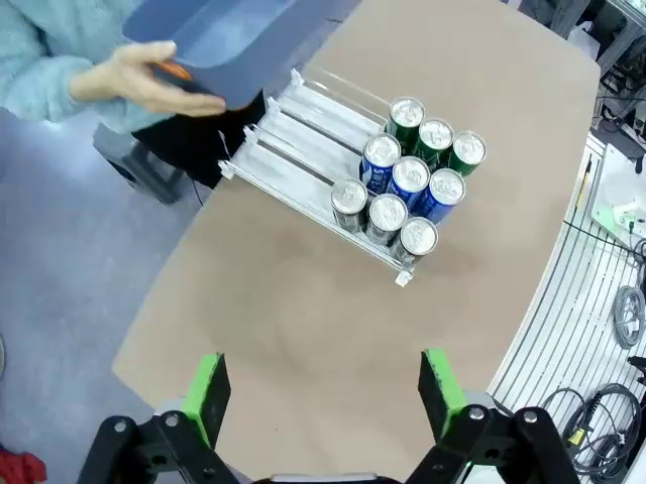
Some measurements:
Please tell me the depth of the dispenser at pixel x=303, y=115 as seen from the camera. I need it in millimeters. 651 mm
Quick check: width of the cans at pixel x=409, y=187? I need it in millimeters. 46 mm
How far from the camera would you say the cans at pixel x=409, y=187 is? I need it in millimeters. 475 mm
